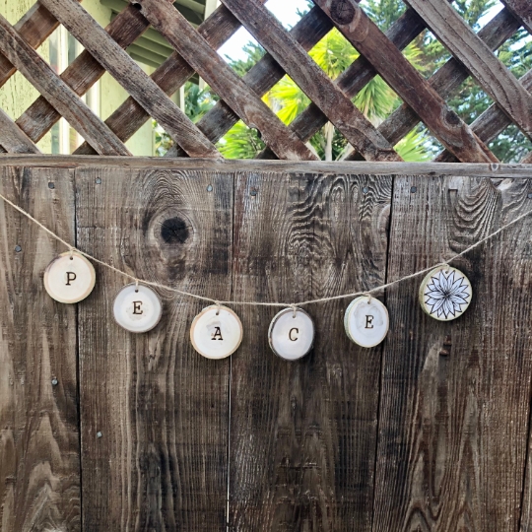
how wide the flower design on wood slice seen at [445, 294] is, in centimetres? 6.5 cm
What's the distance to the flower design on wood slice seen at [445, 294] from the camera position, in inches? 35.6 in
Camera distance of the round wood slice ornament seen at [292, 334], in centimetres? 89.8 cm
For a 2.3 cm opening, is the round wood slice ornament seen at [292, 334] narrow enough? no
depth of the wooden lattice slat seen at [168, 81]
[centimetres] 89.5 cm
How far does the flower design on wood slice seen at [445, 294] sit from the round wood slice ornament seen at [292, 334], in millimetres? 195 mm
